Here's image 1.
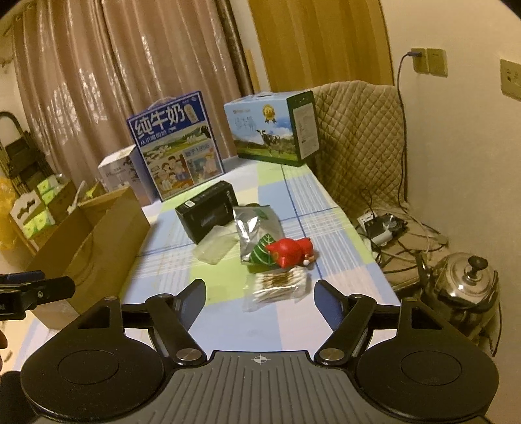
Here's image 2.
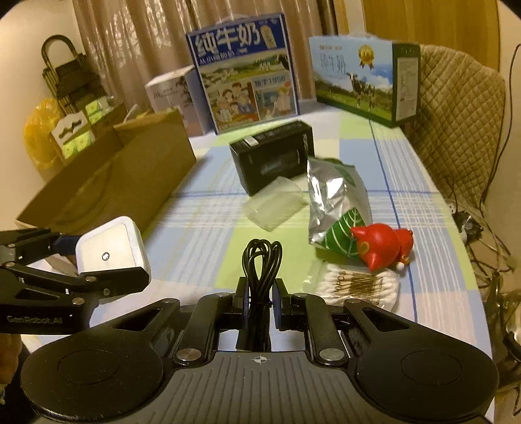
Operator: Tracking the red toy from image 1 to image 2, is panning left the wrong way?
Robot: yes
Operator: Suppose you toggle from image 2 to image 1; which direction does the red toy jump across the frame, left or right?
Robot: left
